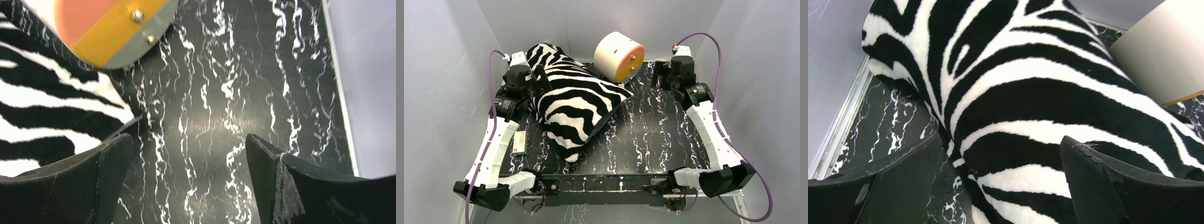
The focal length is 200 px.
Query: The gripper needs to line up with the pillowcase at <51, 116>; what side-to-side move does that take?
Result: Maybe 18.8 centimeters left.
